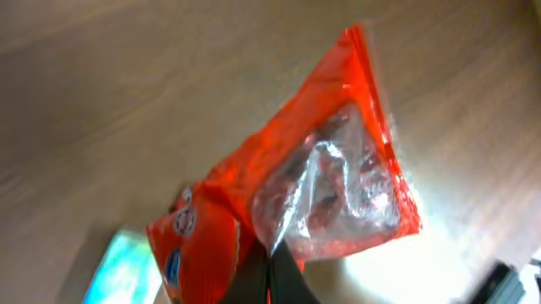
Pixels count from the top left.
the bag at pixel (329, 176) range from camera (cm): 9.8
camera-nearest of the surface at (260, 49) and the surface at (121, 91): surface at (121, 91)
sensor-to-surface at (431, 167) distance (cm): 40.7
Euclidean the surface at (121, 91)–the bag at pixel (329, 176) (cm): 23.4
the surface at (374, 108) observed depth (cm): 10.0
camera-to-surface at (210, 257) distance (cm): 9.4
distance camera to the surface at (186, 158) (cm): 27.6
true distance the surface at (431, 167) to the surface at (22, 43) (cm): 49.6
